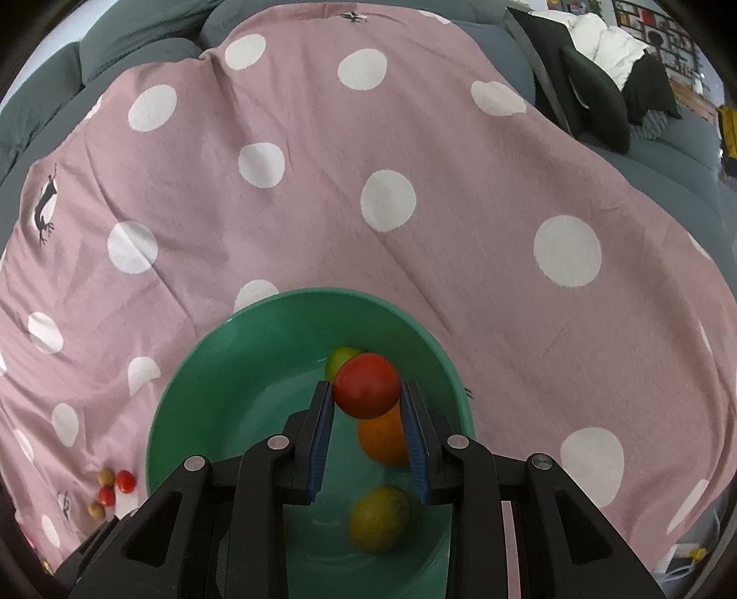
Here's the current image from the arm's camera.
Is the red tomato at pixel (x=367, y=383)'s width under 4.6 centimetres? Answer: yes
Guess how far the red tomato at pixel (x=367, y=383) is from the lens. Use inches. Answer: about 4.3 inches
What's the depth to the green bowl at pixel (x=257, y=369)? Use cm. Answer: about 21.6 centimetres
